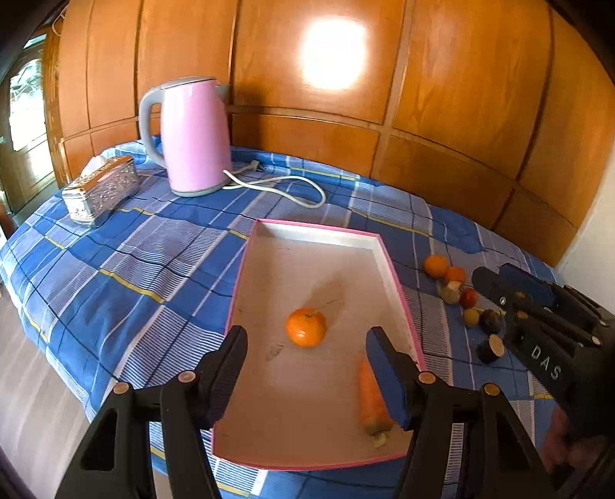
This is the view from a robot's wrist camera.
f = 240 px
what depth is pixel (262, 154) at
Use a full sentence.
Looking through the camera, pixel (262, 154) is about 56 cm away.

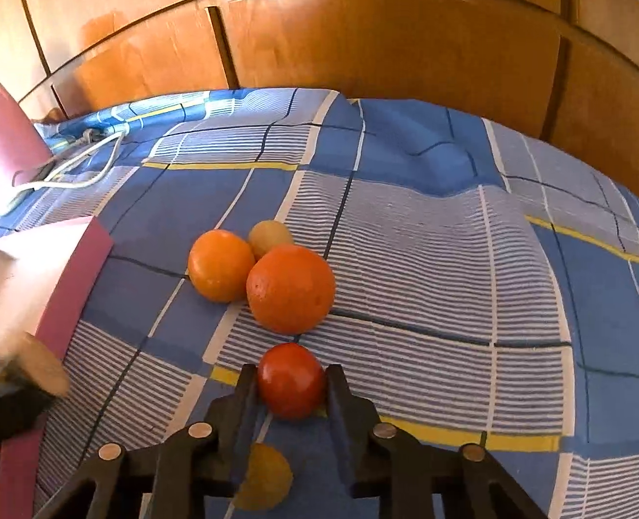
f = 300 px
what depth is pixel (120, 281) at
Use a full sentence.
Looking through the camera, pixel (120, 281) is about 16 cm away.

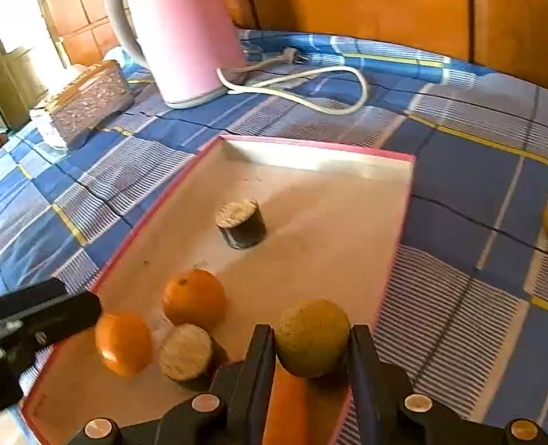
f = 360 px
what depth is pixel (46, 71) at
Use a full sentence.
Looking through the camera, pixel (46, 71) is about 279 cm away.

